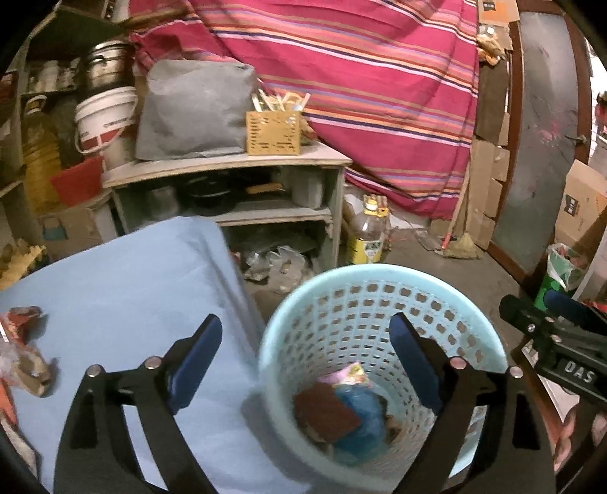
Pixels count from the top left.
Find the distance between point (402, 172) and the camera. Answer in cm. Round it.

107 cm

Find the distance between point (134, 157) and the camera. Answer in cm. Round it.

72 cm

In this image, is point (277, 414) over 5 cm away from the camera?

Yes

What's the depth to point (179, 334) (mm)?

204 mm

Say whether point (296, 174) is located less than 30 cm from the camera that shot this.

No

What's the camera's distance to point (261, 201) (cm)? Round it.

81 cm

